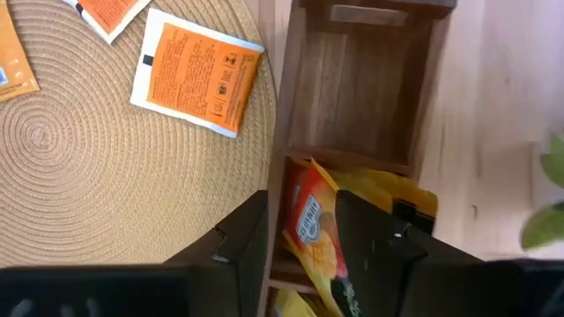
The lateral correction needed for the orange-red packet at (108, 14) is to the left.
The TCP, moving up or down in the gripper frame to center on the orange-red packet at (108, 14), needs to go 7.9 centimeters up.
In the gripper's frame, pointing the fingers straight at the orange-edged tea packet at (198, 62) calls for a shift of 6.6 centimeters left and 4.7 centimeters up.
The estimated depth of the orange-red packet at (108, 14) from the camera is 19.6 centimeters.
